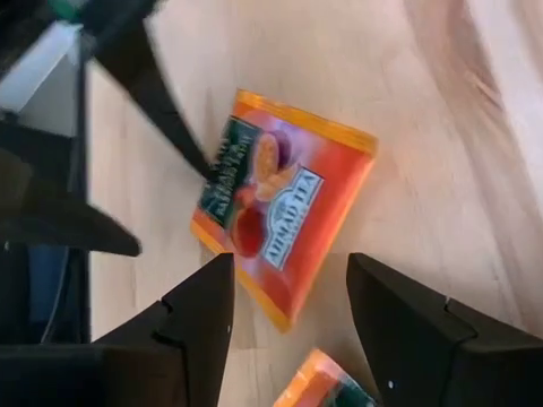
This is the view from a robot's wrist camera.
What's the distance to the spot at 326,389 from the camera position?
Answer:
9.6cm
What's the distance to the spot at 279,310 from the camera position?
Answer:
10.9cm
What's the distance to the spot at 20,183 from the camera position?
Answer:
11.7cm
